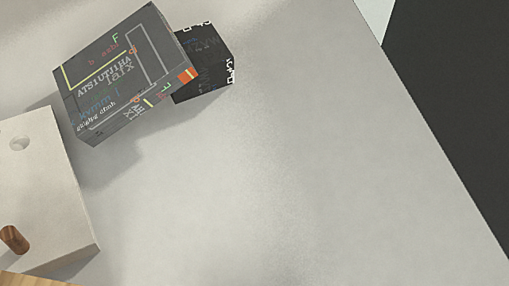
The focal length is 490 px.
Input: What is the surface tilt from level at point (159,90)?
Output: 90 degrees
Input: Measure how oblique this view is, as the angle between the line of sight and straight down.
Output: 35 degrees
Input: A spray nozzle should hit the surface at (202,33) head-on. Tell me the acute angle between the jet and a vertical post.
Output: 0 degrees
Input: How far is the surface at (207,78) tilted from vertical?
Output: 0 degrees
